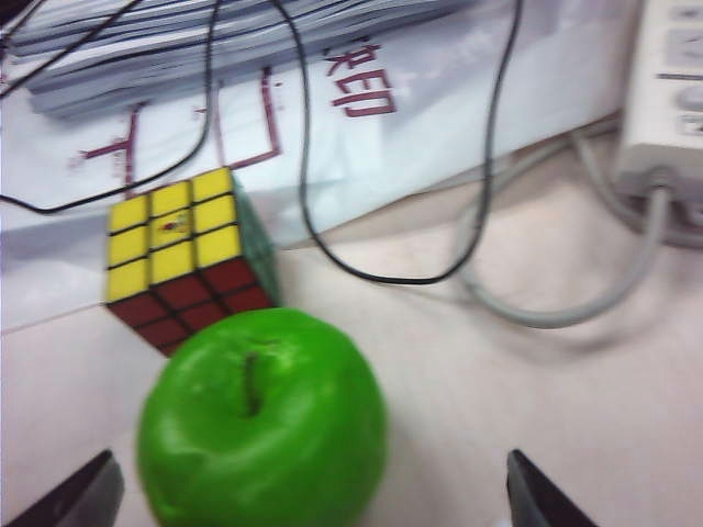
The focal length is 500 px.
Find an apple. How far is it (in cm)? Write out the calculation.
Location: (261, 427)
Edge pixels: (141, 417), (385, 417)
Size in pixels = 385 - 141 = 244 px
Actual size ~ 7.3 cm
Distance = focal length * actual size / size in pixels = 500 * 7.3 / 244 = 15.0 cm
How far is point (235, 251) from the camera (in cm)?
19.7
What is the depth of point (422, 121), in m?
0.261
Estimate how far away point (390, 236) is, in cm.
25.9
